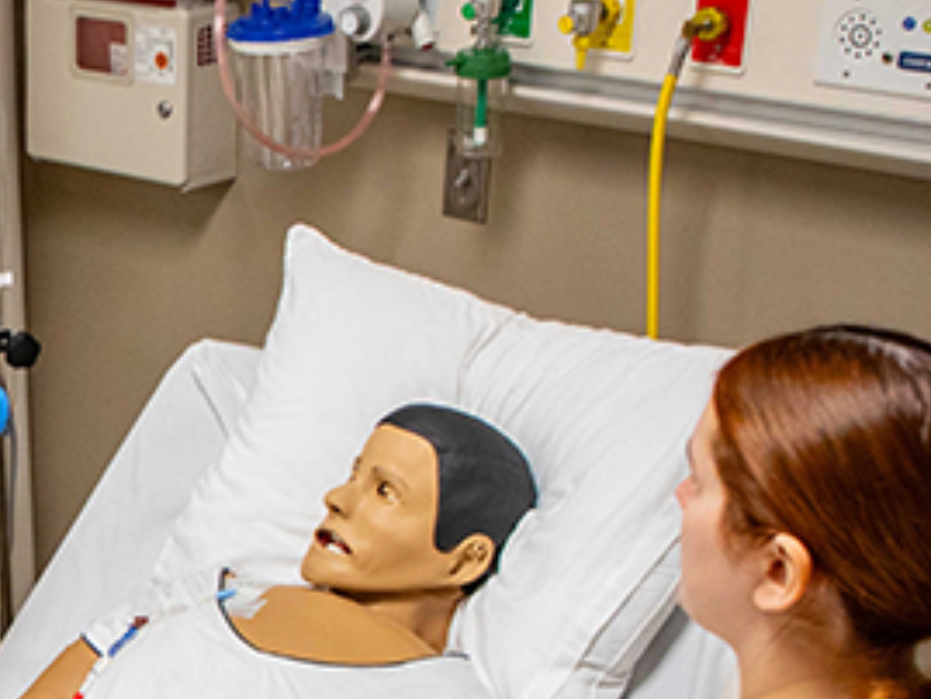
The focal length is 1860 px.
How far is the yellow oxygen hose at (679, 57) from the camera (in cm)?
207.0
